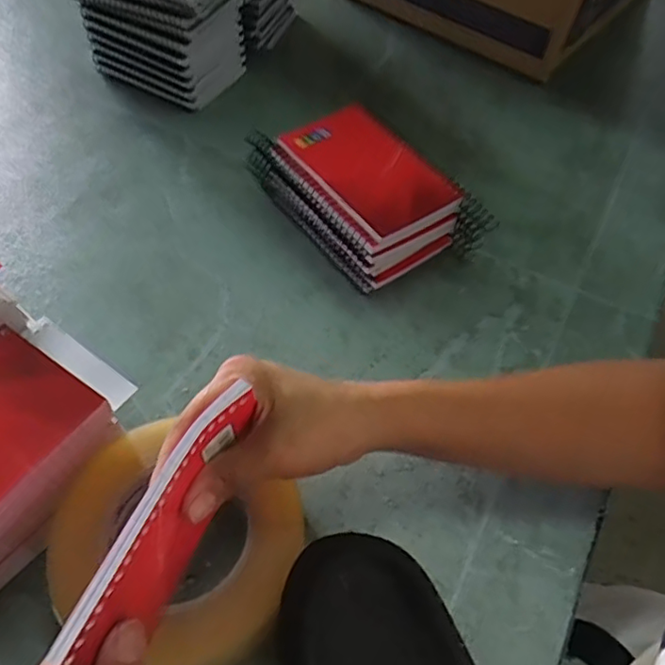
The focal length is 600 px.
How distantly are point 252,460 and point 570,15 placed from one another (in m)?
0.50

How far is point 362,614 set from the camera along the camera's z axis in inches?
11.75

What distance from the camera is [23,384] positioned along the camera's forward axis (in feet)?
1.00

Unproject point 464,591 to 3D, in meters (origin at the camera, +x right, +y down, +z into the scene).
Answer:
(0.076, 0.149, 0.346)

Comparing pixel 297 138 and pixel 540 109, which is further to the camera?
pixel 540 109

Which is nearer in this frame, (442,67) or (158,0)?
(158,0)

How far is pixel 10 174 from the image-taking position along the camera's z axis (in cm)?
53.7

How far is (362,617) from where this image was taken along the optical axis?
0.978ft

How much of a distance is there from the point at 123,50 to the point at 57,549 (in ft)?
1.56

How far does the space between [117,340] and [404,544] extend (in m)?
0.25

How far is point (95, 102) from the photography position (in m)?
0.61

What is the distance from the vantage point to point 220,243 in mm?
494

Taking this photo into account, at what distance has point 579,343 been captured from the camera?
44.8 cm

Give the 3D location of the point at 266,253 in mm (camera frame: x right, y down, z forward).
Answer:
(-54, -64, 487)

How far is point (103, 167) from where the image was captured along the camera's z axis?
21.77 inches

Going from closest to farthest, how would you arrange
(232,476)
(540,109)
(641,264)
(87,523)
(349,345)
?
(232,476) → (87,523) → (349,345) → (641,264) → (540,109)

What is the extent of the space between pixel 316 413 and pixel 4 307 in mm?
187

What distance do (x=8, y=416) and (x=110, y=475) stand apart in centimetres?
6.4

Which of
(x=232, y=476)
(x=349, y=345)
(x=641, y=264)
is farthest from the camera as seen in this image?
(x=641, y=264)

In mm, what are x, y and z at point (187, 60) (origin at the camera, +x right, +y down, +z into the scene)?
(-134, -252, 555)

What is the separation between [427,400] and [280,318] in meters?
0.17

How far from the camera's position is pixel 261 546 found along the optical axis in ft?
1.04

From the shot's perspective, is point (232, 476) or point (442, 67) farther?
point (442, 67)
